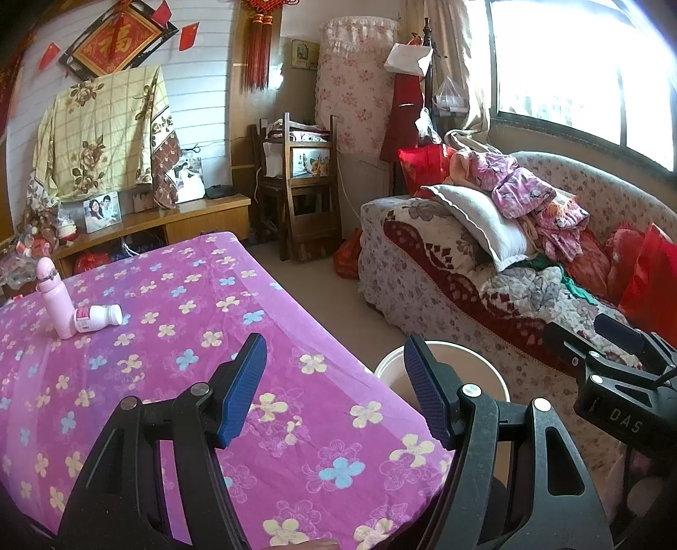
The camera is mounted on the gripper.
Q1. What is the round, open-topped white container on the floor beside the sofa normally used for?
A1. Holding rubbish or other items

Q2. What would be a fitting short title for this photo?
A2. A Colourful, Lived-In Living Room

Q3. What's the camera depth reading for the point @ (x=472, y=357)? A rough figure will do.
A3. 466 mm.

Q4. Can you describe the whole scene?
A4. This is a cluttered, homely room with a table under a purple flowered cloth in front and a patterned sofa piled with cushions and fabric beneath a bright window. Along the far wall are a low wooden cabinet, something draped in a floral cloth, and red hanging decorations. Black gripper jaws with blue pads reach in from the bottom of the view.

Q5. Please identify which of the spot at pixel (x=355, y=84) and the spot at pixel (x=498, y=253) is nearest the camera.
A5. The spot at pixel (x=498, y=253).

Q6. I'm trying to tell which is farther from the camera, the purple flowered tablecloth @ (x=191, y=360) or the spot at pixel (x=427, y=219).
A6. The spot at pixel (x=427, y=219).

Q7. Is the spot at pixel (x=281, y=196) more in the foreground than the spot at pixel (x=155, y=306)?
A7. No.

